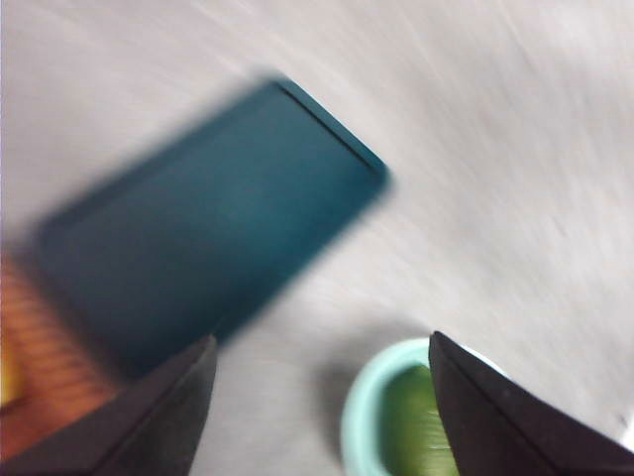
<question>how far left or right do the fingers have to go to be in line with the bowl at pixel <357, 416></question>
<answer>Right: 2.2 cm.</answer>
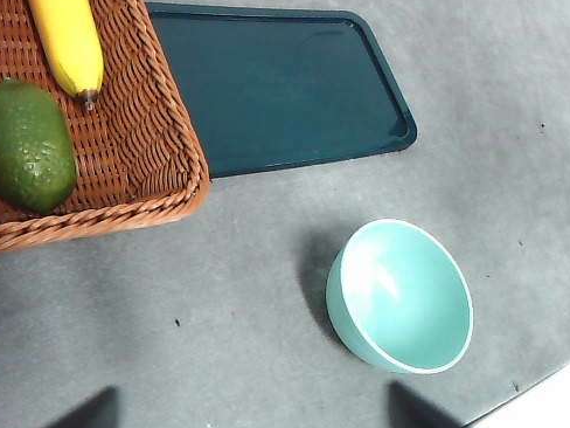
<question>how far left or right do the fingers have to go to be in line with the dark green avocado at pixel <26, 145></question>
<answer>Left: 12.9 cm.</answer>
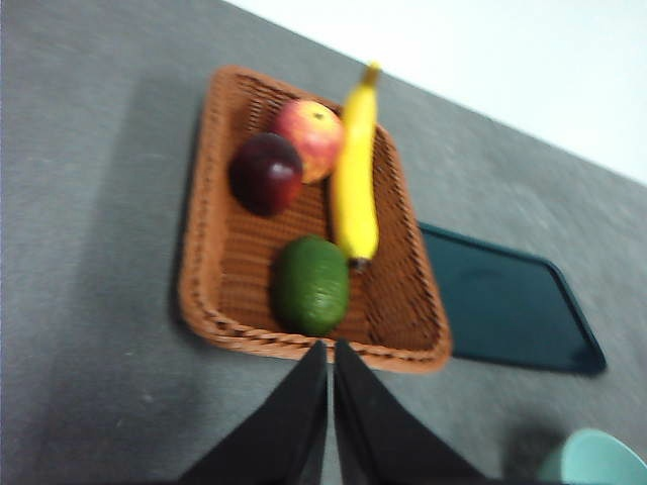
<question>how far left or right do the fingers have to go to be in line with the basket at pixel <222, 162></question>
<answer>Left: 8.8 cm.</answer>
